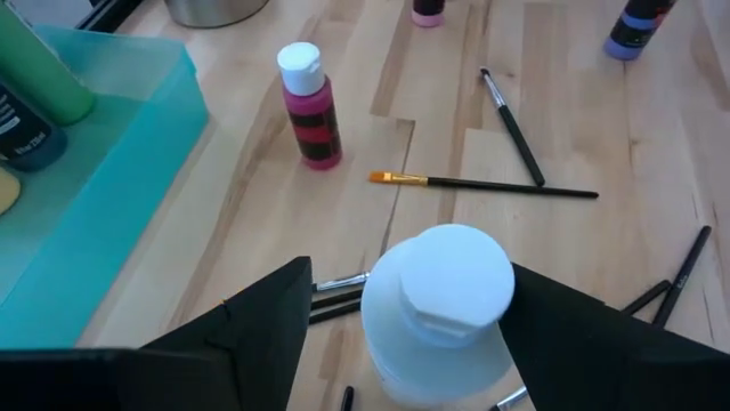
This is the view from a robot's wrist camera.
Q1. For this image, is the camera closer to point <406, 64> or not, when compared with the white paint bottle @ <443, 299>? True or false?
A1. false

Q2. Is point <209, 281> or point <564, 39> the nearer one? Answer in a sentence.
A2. Depth-wise, of point <209, 281> and point <564, 39>, the nearer is point <209, 281>.

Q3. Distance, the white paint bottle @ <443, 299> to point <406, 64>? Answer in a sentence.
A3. Going straight from the white paint bottle @ <443, 299> to point <406, 64> covers 0.320 metres.

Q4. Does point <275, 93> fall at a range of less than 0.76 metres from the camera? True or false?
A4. true

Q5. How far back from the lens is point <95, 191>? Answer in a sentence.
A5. Looking through the camera, point <95, 191> is about 0.232 metres away.

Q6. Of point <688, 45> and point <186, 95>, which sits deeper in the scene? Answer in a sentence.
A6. As for point <688, 45> and point <186, 95>, the farther away is point <688, 45>.

